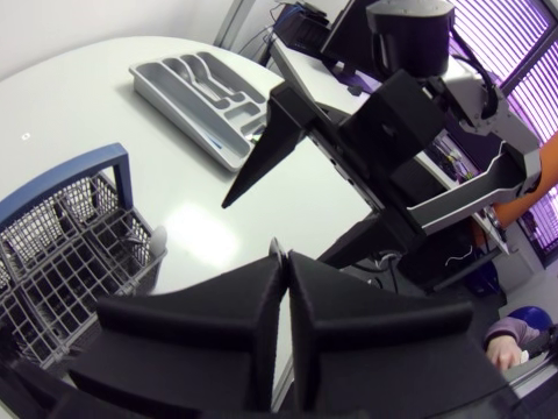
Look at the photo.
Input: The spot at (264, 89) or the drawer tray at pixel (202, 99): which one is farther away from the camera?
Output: the spot at (264, 89)
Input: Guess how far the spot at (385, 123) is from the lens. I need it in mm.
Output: 138 mm
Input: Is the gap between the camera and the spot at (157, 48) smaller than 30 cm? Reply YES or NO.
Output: NO
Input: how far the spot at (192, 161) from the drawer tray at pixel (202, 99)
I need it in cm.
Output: 15.3 cm
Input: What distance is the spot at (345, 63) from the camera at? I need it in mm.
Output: 1148 mm
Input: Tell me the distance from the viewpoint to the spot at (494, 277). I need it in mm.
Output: 2065 mm
